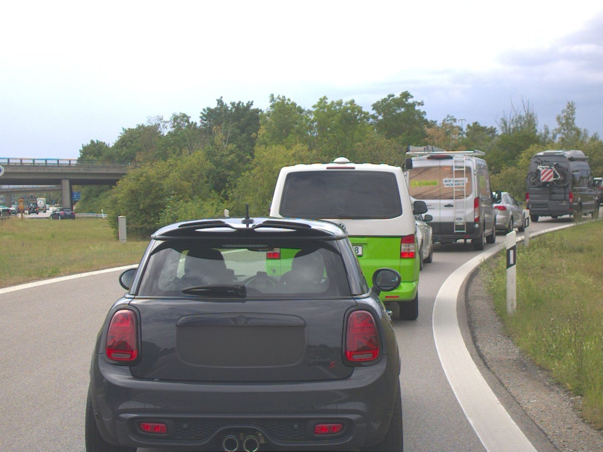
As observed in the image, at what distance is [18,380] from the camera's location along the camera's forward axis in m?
10.9

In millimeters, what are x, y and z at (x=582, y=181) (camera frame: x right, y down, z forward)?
(11159, -1768, 51595)

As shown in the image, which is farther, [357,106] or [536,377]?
[357,106]

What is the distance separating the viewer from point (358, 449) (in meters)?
6.68

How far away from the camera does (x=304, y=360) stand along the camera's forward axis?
6.68 m

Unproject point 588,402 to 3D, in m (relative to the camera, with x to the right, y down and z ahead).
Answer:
(2.21, 1.36, 10.01)

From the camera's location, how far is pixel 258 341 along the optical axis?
6730mm

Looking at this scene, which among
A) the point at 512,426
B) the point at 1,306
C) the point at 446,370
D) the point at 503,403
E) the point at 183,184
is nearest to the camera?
the point at 512,426

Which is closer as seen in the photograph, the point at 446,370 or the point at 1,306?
the point at 446,370

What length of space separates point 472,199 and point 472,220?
1.72 feet

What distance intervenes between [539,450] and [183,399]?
250cm

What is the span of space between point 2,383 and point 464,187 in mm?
22970

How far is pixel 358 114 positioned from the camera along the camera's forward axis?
78182 mm

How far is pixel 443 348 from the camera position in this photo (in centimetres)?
1320

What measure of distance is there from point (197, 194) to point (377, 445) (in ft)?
199

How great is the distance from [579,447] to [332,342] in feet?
8.45

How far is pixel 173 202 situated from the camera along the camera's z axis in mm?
65195

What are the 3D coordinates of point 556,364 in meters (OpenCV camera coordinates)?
(2.33, 1.26, 11.87)

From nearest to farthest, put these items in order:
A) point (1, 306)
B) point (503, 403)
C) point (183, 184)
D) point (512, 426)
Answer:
point (512, 426)
point (503, 403)
point (1, 306)
point (183, 184)

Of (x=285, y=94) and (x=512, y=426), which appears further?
(x=285, y=94)

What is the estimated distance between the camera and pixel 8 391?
33.7 ft

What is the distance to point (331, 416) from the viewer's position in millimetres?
6620

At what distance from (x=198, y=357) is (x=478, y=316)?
10663mm
